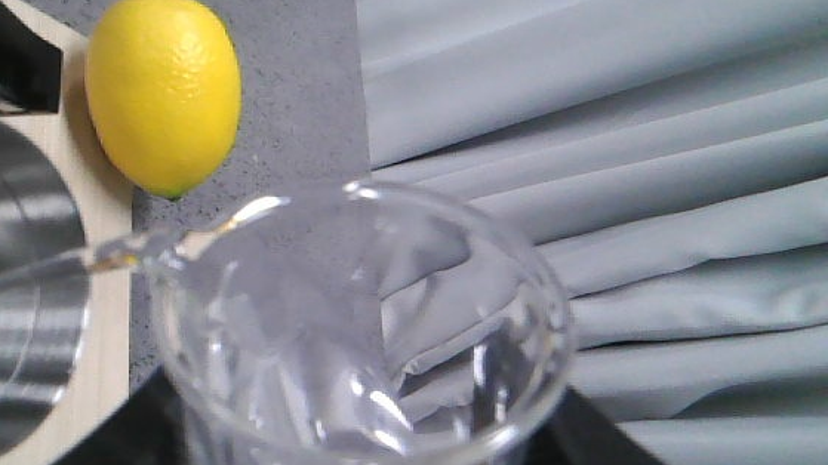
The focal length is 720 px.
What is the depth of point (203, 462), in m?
0.100
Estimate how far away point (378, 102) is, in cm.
68.2
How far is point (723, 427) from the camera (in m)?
0.492
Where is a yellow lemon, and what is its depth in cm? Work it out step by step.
Position in the image: (163, 88)
Endpoints: (110, 7), (217, 167)
Size in pixels = √((217 − 110)² + (167 − 7)²) = 192 px
Real size ≈ 7.6 cm
Distance = focal length × real size / size in pixels = 720 × 7.6 / 192 = 28.5 cm
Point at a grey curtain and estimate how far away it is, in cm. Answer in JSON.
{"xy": [621, 74], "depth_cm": 59.0}
